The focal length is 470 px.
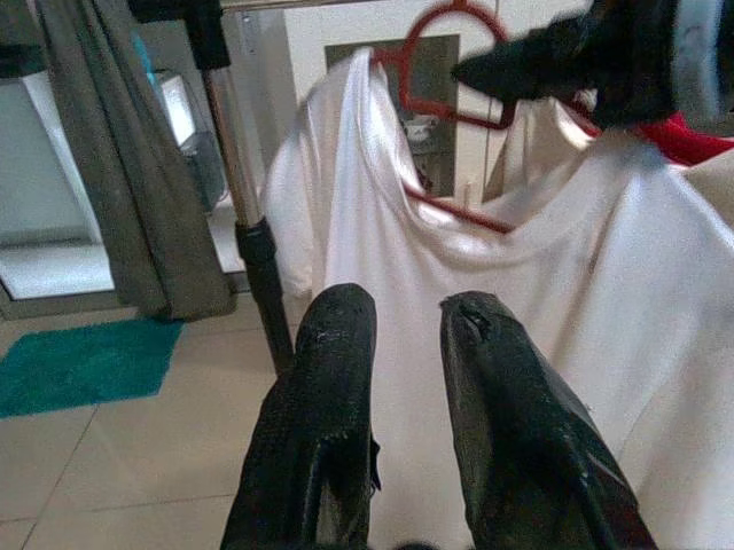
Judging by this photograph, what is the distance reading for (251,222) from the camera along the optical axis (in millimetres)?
391

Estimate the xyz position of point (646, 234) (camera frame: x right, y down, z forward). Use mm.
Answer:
(153, -23, 259)

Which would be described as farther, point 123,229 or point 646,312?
point 123,229

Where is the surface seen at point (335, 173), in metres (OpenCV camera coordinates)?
(-0.027, -0.075, 0.344)

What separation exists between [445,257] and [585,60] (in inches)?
6.05

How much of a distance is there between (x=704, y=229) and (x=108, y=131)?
3.633 ft

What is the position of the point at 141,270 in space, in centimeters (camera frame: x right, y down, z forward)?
(-56.7, -1.1, 114.8)

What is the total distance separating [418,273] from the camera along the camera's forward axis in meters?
0.35

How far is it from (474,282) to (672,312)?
0.393 feet

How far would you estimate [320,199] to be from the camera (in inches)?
14.93

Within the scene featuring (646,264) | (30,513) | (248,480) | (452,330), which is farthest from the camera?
(30,513)

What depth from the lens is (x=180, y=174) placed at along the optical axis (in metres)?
1.08

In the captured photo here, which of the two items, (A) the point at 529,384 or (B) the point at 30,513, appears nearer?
(A) the point at 529,384

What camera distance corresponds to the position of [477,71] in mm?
251

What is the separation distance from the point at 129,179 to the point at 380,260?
918 millimetres

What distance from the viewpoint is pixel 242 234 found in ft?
1.30

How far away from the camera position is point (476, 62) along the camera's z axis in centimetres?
25.0

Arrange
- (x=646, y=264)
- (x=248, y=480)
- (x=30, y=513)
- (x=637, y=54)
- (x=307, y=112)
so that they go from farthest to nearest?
(x=30, y=513), (x=307, y=112), (x=646, y=264), (x=637, y=54), (x=248, y=480)

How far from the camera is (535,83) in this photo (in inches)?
9.20

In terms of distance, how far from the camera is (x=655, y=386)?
0.27 m

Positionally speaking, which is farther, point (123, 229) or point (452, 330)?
point (123, 229)

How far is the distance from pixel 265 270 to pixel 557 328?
9.73 inches

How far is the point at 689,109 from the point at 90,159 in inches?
44.72
